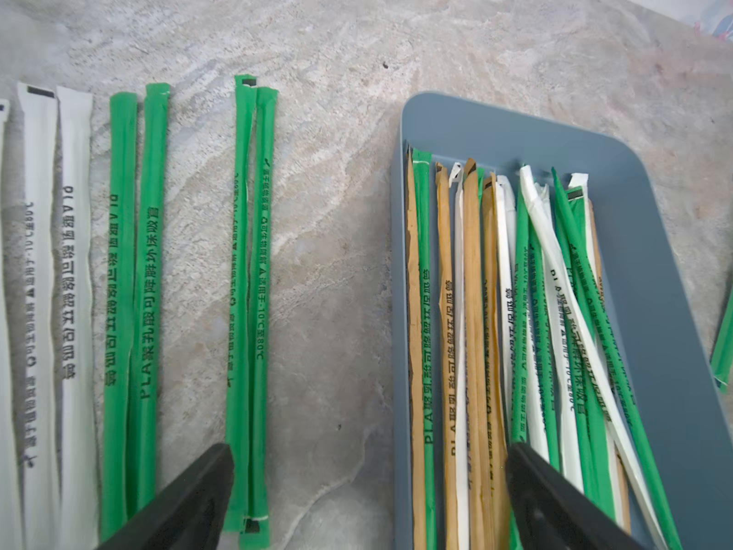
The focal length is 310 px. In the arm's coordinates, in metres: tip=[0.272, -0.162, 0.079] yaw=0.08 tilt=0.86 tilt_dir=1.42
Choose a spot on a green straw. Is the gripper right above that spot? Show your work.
Green straw: at (123, 101)
Going straight down, the gripper lands at: (338, 434)
Offset right in the picture ≈ -0.133 m
Offset up in the picture ≈ 0.168 m
Picture right, in the arm's axes = (cos(yaw), sin(yaw)) = (cos(0.08), sin(0.08)) = (0.997, 0.080)
Picture up, in the arm's axes = (-sin(yaw), cos(yaw)) = (-0.080, 0.997)
Move = offset right × picture right + offset up × picture up = -0.133 × (0.997, 0.080) + 0.168 × (-0.080, 0.997) = (-0.146, 0.157) m
New position = tip + move = (0.272, -0.162) + (-0.146, 0.157) = (0.126, -0.005) m
Distance to move = √((-0.146)² + 0.157²) = 0.214 m
Lined up (within 0.02 m)? 0.214 ≥ 0.02, so no
